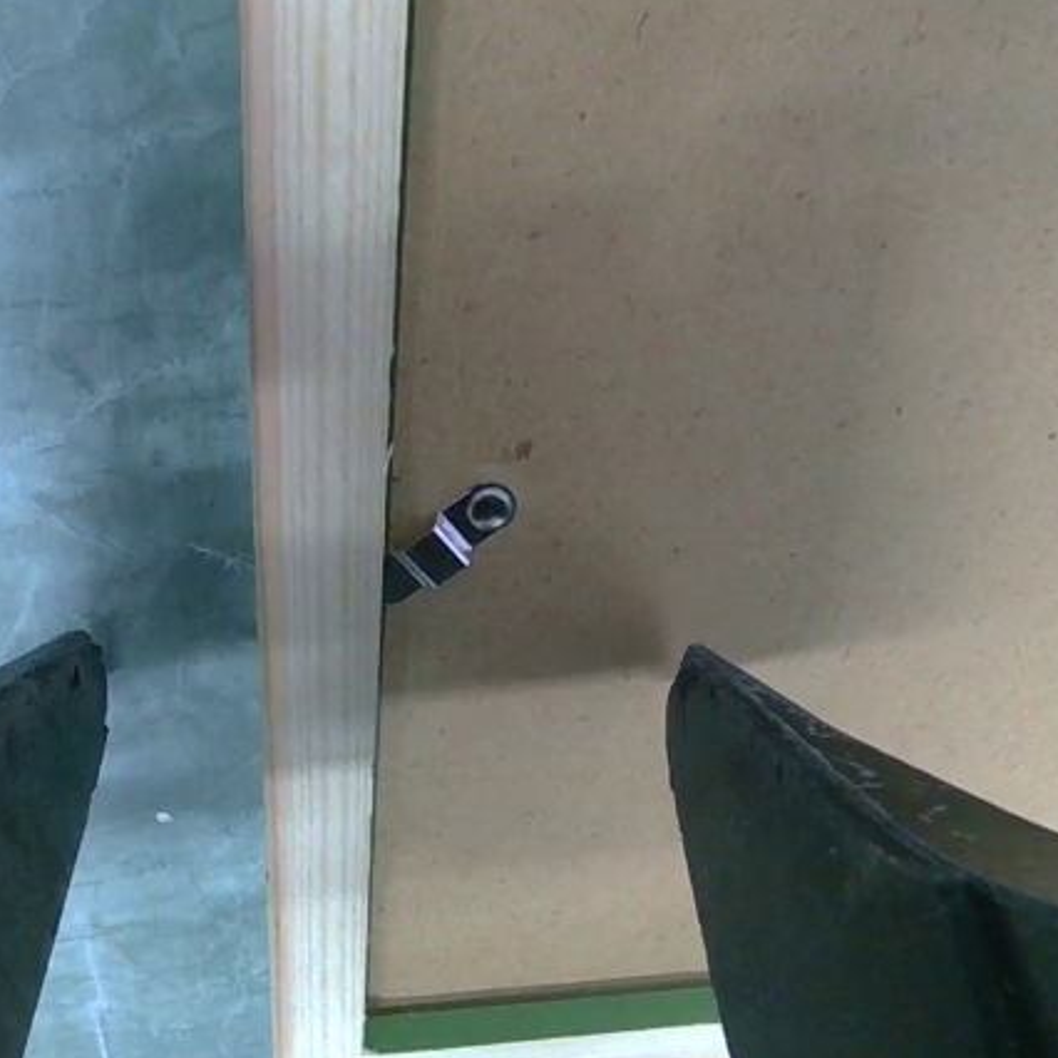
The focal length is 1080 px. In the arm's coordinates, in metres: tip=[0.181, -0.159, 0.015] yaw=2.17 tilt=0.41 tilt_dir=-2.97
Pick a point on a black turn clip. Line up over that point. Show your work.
Black turn clip: pixel (420, 565)
Going straight down, the gripper lands at: (385, 658)
Error right in the image ≈ 0.004 m
Error up in the image ≈ 0.017 m
Image right, in the arm's axes = (cos(yaw), sin(yaw)) = (cos(2.17), sin(2.17)) = (-0.564, 0.826)
Image up, in the arm's axes = (-sin(yaw), cos(yaw)) = (-0.826, -0.564)
Move = error right × image right + error up × image up = 0.004 × (-0.564, 0.826) + 0.017 × (-0.826, -0.564) = (-0.016, -0.006) m
Goal = tip + move = (0.181, -0.159) + (-0.016, -0.006) = (0.165, -0.165) m
Length of the move = √((-0.016)² + (-0.006)²) = 0.017 m
Already lined up (within 0.02 m)? 0.017 < 0.02, so yes
